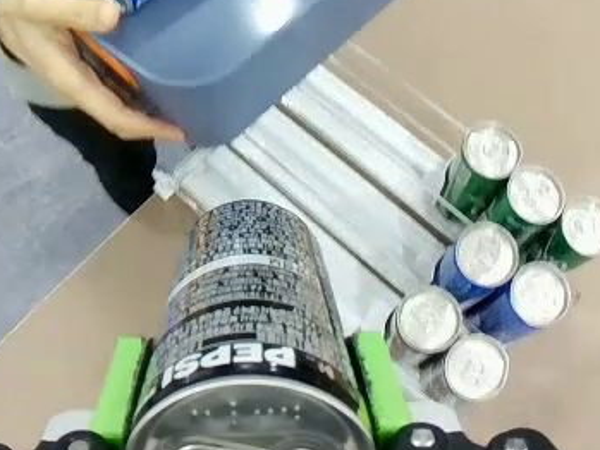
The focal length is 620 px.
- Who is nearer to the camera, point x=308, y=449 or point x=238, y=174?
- Point x=308, y=449
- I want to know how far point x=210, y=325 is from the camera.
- 12.1 cm
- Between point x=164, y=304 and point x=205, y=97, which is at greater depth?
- Point x=164, y=304
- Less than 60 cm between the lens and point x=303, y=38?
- Yes
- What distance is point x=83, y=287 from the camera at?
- 60.6 cm
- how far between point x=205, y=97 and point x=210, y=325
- 27.9 cm
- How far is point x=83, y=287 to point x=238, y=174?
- 20.0 cm
